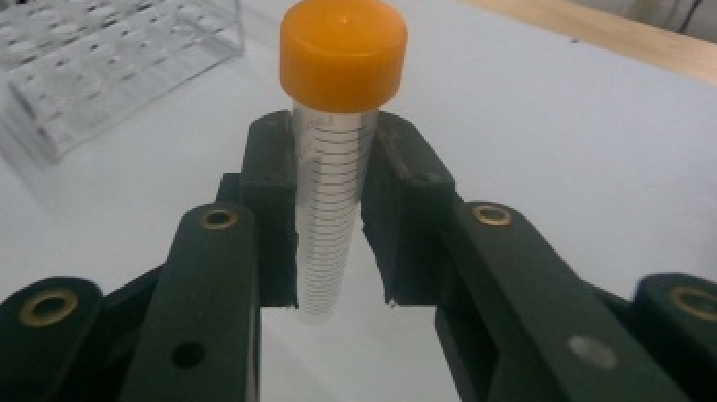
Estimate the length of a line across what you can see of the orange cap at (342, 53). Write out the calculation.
Actual size ≈ 1.7 cm
Edges: (281, 53), (402, 53)
Size in the image = 402 - 281 = 121 px
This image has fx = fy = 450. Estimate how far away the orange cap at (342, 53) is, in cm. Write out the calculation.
Distance = focal length × actual size / size in the image = 450 × 1.7 / 121 = 6.3 cm
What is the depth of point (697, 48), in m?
0.360
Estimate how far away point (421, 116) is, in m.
0.286
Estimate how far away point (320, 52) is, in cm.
5.9
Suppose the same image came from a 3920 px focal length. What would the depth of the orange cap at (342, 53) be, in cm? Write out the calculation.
Distance = focal length × actual size / size in the image = 3920 × 1.7 / 121 = 55.1 cm
